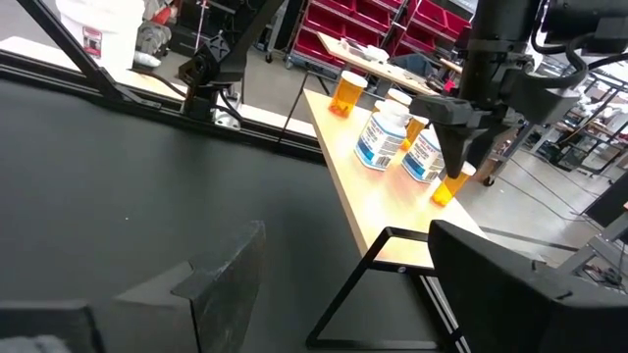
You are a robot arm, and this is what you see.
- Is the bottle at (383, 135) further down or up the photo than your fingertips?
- up
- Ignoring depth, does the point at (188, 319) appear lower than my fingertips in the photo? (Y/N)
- Y
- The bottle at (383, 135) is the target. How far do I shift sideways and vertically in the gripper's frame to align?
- 72 millimetres right, 34 millimetres down
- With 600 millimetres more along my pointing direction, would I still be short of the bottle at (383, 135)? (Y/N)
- N
